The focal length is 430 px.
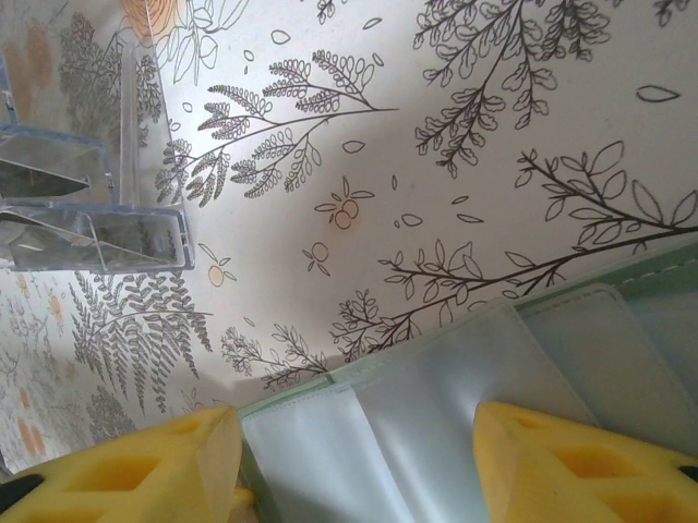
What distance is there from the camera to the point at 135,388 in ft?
0.709

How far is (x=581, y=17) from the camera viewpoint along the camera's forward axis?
0.233 ft

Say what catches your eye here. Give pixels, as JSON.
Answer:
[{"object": "clear tiered rack", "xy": [98, 218]}]

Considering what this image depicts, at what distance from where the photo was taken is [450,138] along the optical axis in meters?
0.089

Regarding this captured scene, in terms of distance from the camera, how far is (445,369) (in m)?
0.101

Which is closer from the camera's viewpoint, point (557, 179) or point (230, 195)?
point (557, 179)

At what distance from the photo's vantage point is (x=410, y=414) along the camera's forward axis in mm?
110

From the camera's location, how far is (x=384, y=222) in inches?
4.08

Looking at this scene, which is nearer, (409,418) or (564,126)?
(564,126)

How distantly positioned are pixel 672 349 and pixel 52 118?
0.262 meters

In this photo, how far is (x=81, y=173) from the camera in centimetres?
13.8

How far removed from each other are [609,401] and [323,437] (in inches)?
3.22

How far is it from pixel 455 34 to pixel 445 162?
25 millimetres

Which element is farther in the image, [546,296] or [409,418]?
[409,418]

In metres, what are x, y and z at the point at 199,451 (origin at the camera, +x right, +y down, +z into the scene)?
(-0.026, 0.032, 0.071)

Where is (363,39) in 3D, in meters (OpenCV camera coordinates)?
(0.003, -0.051, 0.097)

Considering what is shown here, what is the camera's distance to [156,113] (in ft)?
0.506

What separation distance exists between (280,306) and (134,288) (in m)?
0.098
